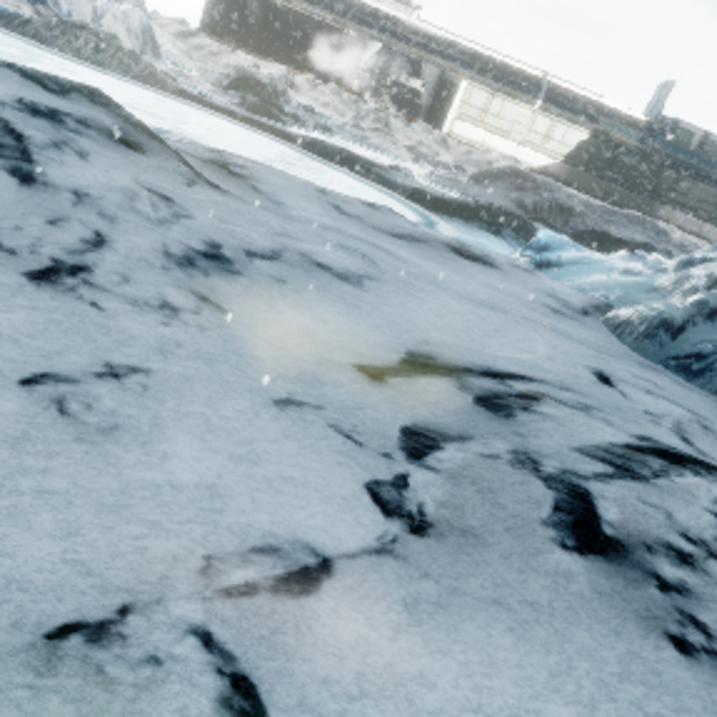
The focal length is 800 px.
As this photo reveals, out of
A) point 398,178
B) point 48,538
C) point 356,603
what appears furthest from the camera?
point 398,178

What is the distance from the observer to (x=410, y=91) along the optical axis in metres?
52.5

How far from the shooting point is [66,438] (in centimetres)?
392

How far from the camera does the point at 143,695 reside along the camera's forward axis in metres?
2.53

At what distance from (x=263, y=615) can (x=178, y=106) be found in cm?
2123

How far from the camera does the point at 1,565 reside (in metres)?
2.89

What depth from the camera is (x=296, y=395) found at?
570 centimetres

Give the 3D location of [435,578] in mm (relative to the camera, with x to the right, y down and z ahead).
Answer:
(394, 1146, 4045)

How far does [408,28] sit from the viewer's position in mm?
45945

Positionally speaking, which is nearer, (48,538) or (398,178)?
(48,538)

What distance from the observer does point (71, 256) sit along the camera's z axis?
6.66 m

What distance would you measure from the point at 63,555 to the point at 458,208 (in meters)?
19.2

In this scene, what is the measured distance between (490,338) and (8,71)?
7287 mm

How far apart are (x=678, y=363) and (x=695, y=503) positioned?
772cm

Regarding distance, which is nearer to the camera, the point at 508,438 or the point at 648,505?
the point at 648,505

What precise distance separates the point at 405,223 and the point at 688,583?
11141mm

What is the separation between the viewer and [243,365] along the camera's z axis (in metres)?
5.94

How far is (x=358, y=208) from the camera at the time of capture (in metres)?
15.0

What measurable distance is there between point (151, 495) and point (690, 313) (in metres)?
11.6

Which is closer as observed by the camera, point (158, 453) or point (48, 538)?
point (48, 538)

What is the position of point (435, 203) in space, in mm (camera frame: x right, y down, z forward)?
(1931, -3862, 21478)

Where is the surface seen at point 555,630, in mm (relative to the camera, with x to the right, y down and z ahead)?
(1008, 1411, 4028)

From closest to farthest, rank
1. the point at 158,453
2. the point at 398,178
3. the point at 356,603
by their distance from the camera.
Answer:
the point at 356,603
the point at 158,453
the point at 398,178
